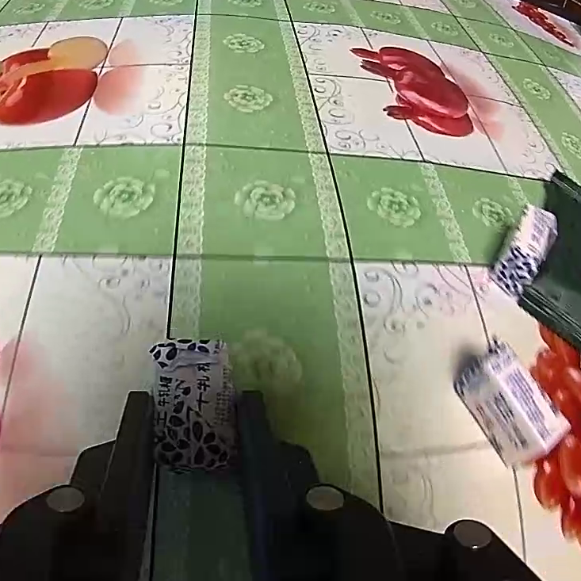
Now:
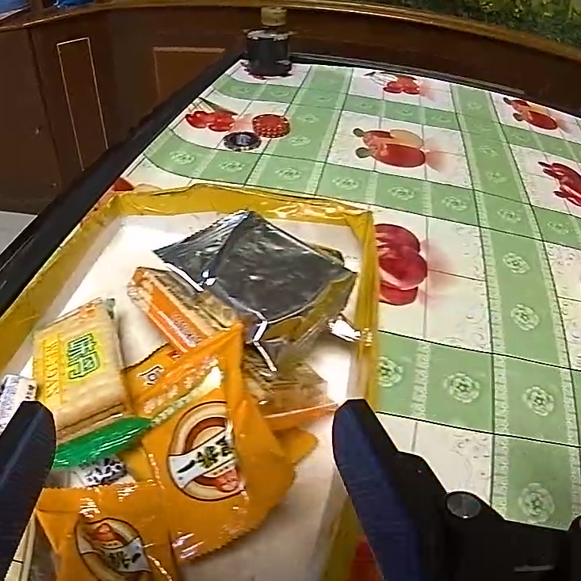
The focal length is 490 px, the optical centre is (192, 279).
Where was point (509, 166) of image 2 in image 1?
[286, 66]
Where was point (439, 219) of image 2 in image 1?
[70, 257]
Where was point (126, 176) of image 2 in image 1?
out of view
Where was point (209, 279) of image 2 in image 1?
out of view
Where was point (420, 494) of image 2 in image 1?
on the gripper
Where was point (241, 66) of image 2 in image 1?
out of view
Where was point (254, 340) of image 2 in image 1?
out of view
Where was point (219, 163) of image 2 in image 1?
out of view
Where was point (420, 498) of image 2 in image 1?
on the gripper
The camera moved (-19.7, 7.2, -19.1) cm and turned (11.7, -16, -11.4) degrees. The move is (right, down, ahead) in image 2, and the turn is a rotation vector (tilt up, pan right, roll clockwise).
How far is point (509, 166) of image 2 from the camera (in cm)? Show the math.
In image 1: (286, 66)
Lens distortion: too large to triangulate
Depth by eye ≈ 42.1 cm
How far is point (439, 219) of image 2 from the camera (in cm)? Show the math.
In image 1: (70, 257)
Lens distortion: too large to triangulate
Depth by eye ≈ 35.8 cm
